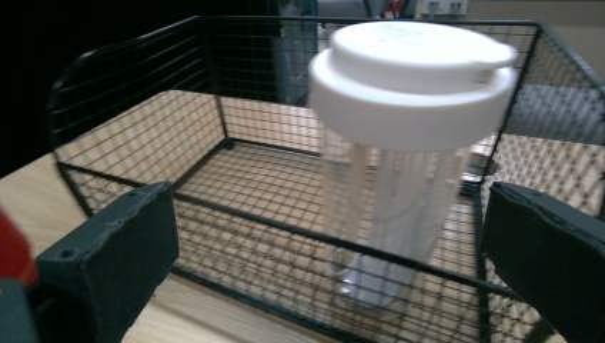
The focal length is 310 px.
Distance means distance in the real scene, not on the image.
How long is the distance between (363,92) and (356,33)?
0.041 m

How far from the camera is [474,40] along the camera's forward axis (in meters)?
0.126

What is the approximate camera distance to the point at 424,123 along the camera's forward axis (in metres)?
0.109

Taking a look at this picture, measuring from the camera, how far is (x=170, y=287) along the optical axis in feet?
0.834

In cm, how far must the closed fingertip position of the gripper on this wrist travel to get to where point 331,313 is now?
15.1

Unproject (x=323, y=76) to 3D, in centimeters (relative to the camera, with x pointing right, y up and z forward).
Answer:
(0.9, 3.9, 12.6)

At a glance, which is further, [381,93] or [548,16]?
[548,16]

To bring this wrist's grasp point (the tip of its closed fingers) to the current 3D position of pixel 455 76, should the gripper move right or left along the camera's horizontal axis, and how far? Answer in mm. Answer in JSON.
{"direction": "right", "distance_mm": 45}

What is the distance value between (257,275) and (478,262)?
0.181 meters

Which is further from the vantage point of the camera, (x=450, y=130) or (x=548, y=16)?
(x=548, y=16)

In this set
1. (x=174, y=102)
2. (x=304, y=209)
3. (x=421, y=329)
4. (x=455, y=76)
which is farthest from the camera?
(x=174, y=102)

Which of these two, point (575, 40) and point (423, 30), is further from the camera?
point (575, 40)

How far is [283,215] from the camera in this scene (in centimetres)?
31.0

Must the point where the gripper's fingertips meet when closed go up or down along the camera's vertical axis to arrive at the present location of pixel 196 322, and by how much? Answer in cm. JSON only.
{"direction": "down", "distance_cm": 10.6}

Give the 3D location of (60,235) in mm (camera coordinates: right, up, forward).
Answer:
(-244, -65, 311)

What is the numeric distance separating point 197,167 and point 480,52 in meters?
0.336

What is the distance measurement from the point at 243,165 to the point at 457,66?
0.310m

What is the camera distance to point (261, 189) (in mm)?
346

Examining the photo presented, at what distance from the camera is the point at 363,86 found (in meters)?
0.117

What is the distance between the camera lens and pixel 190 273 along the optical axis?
0.848 ft

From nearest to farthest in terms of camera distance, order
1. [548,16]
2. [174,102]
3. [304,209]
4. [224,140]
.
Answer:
[304,209] → [224,140] → [174,102] → [548,16]

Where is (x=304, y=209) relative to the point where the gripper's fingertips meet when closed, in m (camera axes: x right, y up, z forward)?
(-0.006, -0.032, 0.201)

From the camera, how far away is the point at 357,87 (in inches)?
4.60

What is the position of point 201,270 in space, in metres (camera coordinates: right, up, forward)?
(-0.086, -0.085, 0.265)

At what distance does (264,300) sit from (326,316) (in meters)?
0.048

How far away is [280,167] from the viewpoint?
37.7cm

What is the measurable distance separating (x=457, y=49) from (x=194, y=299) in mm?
243
